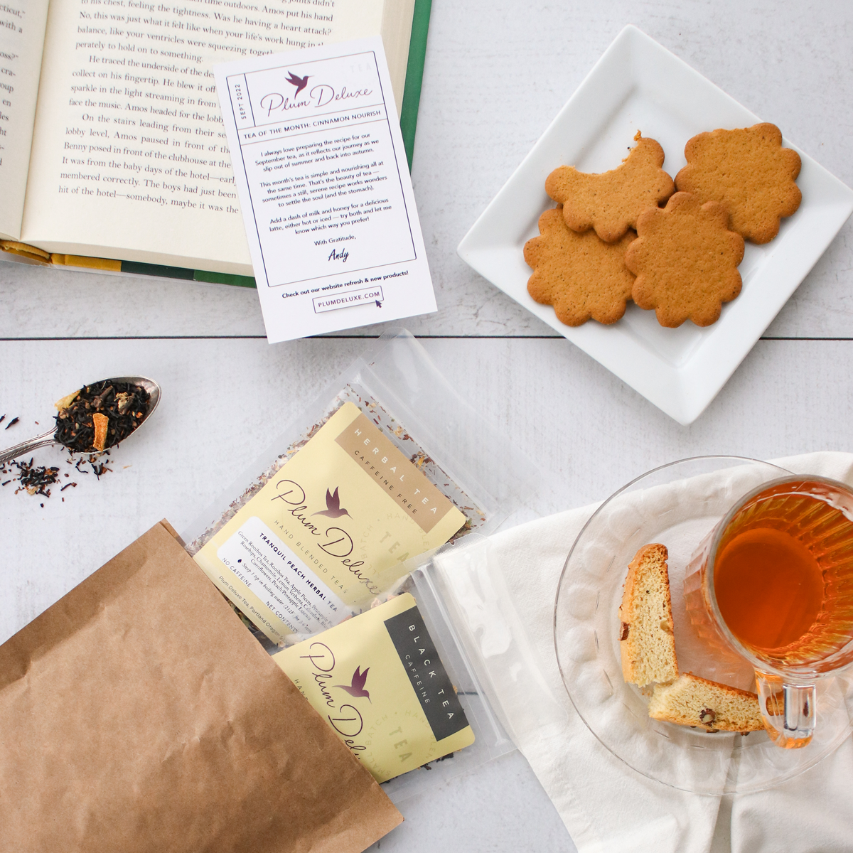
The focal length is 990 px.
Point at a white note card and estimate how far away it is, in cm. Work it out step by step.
Position in the image: (323, 189)
Edge pixels: (295, 51), (354, 325)
Span in pixels = sqrt((354 - 295)^2 + (325 - 51)^2) = 280 px
Actual span ≈ 12.7 cm
Depth = focal length * actual span / span in pixels = 990 * 12.7 / 280 = 44.9 cm
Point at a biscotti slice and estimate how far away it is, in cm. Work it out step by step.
Position in the image: (648, 620)
Edge pixels: (647, 545), (648, 683)
Span in pixels = sqrt((648 - 647)^2 + (683 - 545)^2) = 138 px
Actual span ≈ 5.9 cm
Depth = focal length * actual span / span in pixels = 990 * 5.9 / 138 = 42.3 cm
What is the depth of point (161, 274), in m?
0.459
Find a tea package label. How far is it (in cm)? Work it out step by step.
Position in the image: (328, 530)
Edge pixels: (230, 600), (414, 466)
Span in pixels = sqrt((414 - 230)^2 + (600 - 466)^2) = 228 px
Actual span ≈ 10.4 cm
Depth = focal length * actual span / span in pixels = 990 * 10.4 / 228 = 45.2 cm
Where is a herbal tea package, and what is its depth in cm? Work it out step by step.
Position in the image: (357, 495)
Edge pixels: (224, 594), (473, 410)
Span in pixels = sqrt((473 - 224)^2 + (594 - 410)^2) = 310 px
Actual span ≈ 14.2 cm
Depth = focal length * actual span / span in pixels = 990 * 14.2 / 310 = 45.3 cm
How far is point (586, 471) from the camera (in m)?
0.468
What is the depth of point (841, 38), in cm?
46.8
